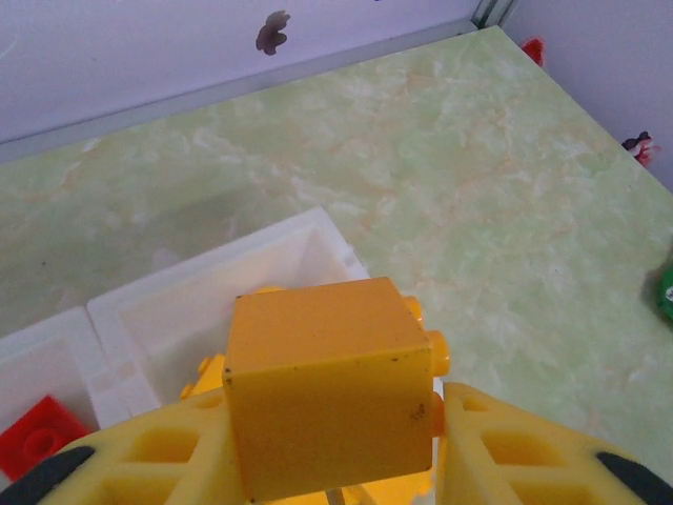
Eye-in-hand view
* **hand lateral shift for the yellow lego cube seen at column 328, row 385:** 0.2cm to the left
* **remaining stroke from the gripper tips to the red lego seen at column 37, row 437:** 5.3cm
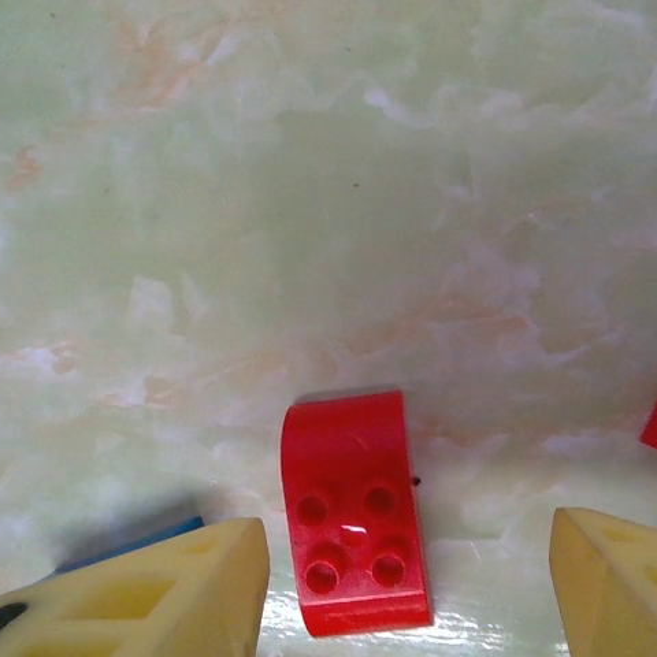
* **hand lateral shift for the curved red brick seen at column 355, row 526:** 1.2cm to the left
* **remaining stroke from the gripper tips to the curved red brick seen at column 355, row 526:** 2.8cm
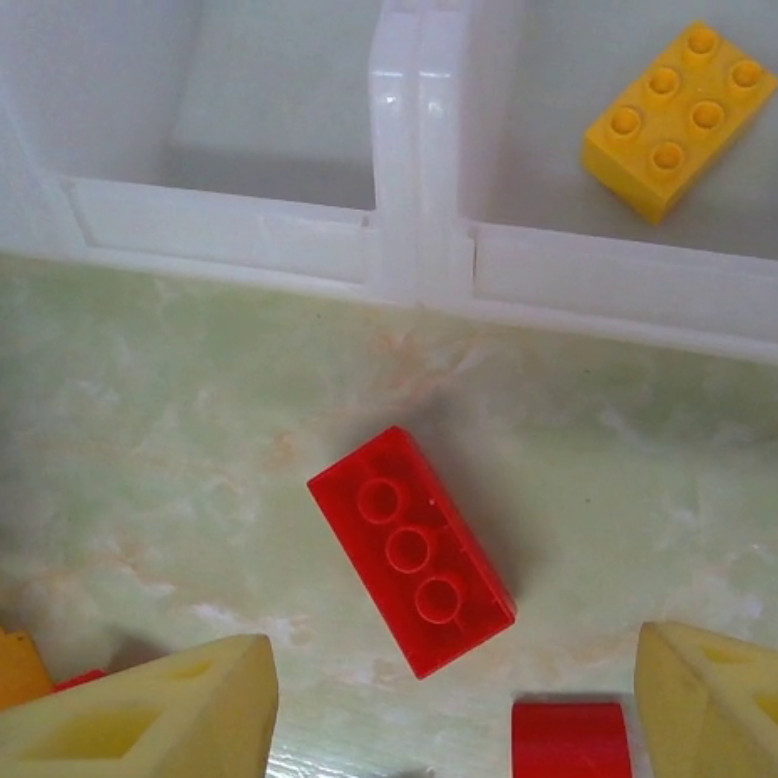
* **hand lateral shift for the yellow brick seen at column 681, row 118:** 6.6cm to the right
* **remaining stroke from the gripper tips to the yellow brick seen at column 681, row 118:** 13.3cm
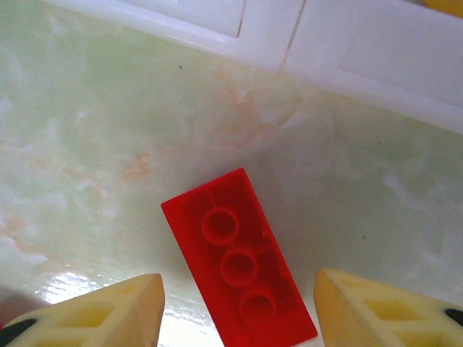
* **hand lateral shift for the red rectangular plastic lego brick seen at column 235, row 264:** 0.1cm to the left
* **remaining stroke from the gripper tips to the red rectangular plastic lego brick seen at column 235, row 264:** 0.8cm
